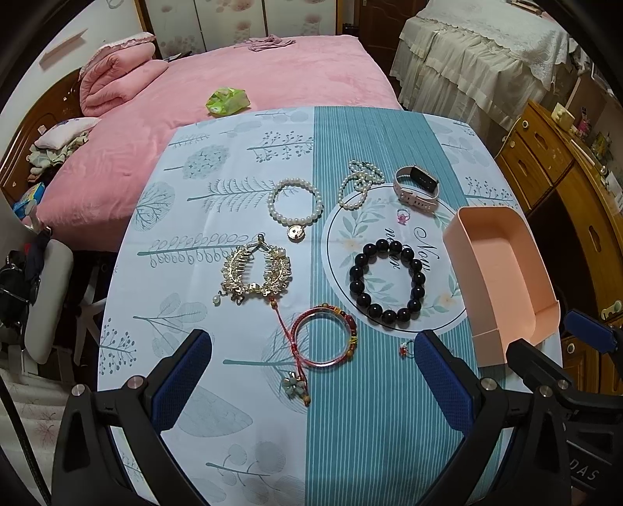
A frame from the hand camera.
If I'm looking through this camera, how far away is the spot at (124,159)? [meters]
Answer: approximately 0.598 meters
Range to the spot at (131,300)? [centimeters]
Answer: approximately 24.6 centimeters
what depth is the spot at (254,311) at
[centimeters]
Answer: approximately 23.9 centimeters
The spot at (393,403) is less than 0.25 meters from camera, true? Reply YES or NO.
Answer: YES
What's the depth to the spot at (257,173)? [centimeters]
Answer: approximately 32.5 centimeters
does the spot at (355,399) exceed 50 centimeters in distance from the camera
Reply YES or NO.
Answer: NO
